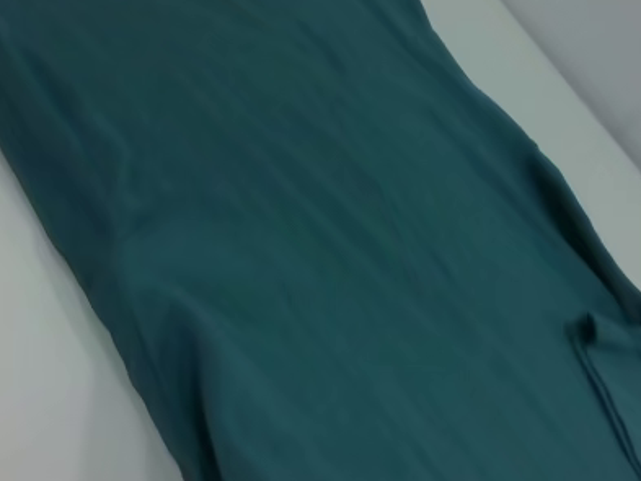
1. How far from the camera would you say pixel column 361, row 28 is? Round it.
That's 69 centimetres.
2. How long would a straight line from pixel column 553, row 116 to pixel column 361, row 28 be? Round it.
Just about 34 centimetres.
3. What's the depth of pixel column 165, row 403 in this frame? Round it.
It's about 28 centimetres away.
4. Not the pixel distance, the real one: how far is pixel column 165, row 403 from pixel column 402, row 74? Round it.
Close to 44 centimetres.
